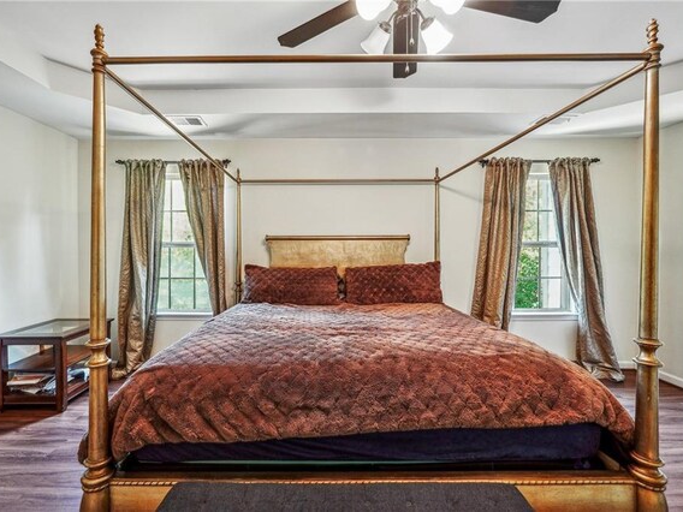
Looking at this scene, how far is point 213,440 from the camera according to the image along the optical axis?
1.20 m

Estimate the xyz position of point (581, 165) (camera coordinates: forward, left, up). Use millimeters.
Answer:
(3436, -2215, 841)

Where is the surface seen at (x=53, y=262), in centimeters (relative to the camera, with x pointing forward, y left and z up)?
(328, 267, -6)

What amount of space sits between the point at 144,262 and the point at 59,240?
87 centimetres

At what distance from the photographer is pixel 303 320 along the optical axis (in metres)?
2.13

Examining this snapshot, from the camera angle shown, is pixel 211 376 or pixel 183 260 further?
pixel 183 260

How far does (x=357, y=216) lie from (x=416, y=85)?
1.24 m

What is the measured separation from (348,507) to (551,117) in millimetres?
2121

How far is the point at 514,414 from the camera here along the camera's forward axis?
4.12 ft

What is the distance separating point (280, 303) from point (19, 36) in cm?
237

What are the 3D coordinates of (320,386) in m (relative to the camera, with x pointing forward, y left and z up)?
(1.25, 0.07, -0.45)

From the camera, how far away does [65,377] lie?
2.59m

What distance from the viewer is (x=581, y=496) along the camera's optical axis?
1.25 m

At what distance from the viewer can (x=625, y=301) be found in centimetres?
359

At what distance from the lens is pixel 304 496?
1095mm

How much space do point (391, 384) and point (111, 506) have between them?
1.02 meters

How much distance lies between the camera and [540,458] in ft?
4.28

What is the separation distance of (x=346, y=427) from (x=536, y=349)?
874 millimetres

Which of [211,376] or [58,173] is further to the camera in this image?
[58,173]

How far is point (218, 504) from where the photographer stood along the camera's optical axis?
1042 mm

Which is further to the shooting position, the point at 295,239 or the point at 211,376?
the point at 295,239
